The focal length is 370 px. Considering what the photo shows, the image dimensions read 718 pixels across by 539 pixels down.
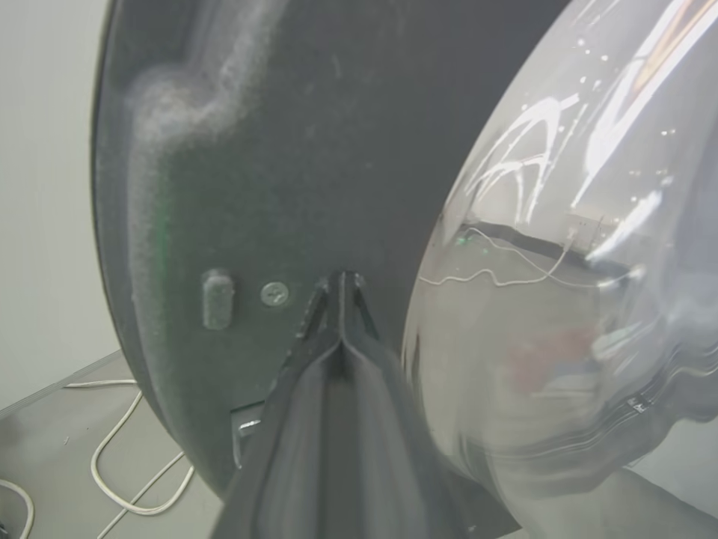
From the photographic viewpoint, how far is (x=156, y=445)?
0.671m

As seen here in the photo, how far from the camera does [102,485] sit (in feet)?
1.948

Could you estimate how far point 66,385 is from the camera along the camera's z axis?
31.08 inches

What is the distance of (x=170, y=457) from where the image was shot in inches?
25.38

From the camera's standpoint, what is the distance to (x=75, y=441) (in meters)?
0.671

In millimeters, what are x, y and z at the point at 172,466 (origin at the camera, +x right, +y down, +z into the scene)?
(-323, 341, 628)

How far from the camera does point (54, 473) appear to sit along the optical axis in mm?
612

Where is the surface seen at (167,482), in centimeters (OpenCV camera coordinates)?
(-31.8, 35.5, 60.4)

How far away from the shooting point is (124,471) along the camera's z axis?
2.033 feet

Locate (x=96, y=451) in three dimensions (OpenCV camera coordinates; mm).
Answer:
(-476, 330, 651)

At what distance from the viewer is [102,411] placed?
73.5 cm

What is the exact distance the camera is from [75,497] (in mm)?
575
